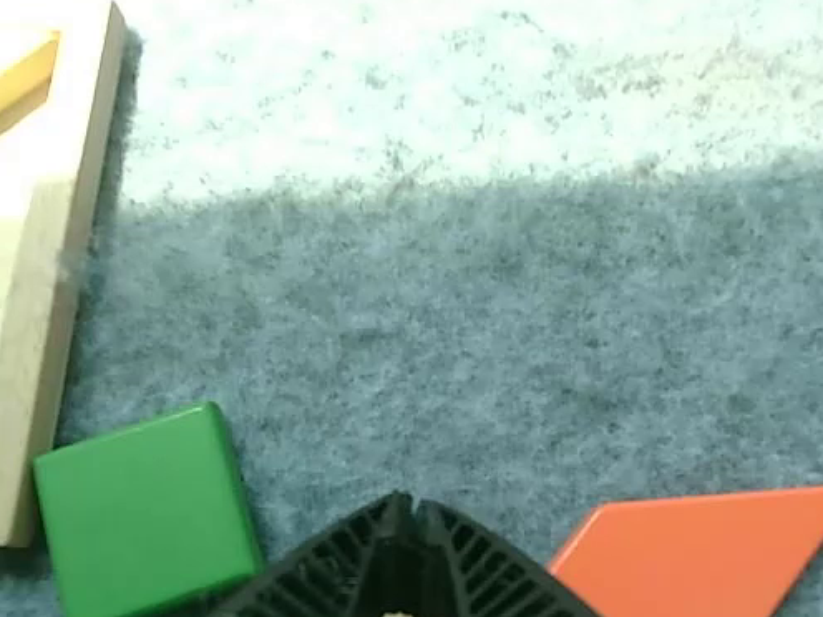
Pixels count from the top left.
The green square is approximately 1.4 in in width.
